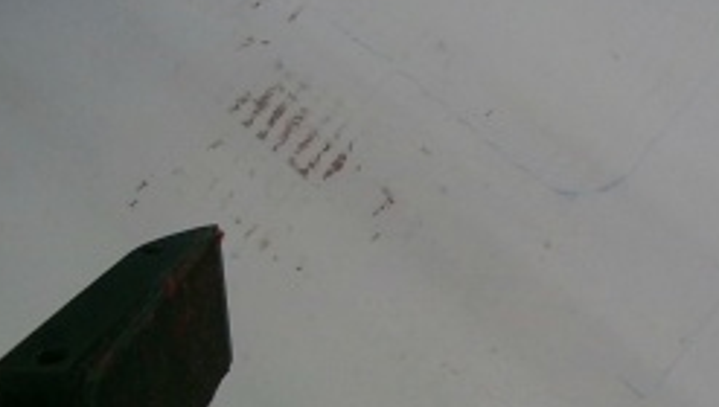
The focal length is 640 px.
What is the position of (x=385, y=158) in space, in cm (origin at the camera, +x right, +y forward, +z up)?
(1.4, 32.4, 2.3)

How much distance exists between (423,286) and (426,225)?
3.0 centimetres

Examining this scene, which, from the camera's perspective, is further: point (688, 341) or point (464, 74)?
point (464, 74)

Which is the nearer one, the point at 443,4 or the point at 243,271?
the point at 243,271

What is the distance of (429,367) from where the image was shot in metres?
0.290

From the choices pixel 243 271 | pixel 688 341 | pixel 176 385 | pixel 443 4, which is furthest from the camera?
pixel 443 4

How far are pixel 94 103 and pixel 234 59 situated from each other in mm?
78

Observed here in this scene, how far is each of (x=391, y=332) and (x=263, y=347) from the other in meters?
0.061

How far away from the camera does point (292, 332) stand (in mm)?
305

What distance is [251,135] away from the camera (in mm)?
339

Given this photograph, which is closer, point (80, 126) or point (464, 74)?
point (464, 74)

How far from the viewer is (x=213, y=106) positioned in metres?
0.347

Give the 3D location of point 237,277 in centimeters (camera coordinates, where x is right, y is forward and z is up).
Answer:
(-5.9, 31.7, -3.6)

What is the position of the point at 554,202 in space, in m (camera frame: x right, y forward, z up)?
(0.096, 0.303, 0.001)

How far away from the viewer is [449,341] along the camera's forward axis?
29.2cm

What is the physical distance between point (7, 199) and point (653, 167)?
1.085 feet

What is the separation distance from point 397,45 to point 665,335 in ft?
0.655

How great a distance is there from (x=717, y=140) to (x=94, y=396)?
0.315 metres

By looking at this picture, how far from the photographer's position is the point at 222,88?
34.9 cm

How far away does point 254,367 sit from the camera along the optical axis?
0.993ft

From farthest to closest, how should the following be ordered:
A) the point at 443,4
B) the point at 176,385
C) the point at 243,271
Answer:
the point at 443,4, the point at 243,271, the point at 176,385

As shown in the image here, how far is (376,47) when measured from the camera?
0.343 metres

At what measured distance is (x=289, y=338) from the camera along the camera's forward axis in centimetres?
30.4
